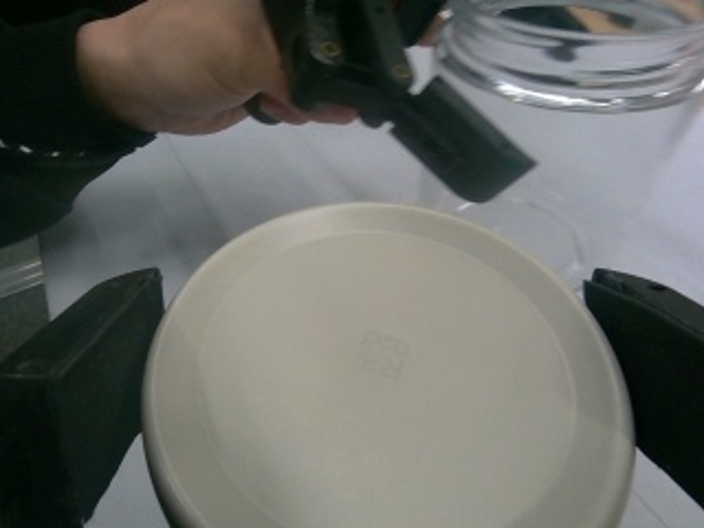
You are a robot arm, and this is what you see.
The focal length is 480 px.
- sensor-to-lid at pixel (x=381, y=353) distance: 7.9cm.
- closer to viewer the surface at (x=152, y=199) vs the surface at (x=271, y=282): The surface at (x=271, y=282).
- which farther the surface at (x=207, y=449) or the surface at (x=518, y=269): The surface at (x=518, y=269).
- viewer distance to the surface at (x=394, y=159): 36.1cm.
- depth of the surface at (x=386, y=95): 13.6cm.
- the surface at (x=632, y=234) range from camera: 29.9cm.
